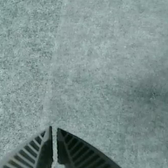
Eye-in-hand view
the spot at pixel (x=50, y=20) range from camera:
0.263 metres
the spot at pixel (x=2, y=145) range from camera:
0.247 metres
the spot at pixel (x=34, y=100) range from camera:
0.249 metres
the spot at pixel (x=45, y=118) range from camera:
0.243 metres
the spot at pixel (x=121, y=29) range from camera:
0.244 metres
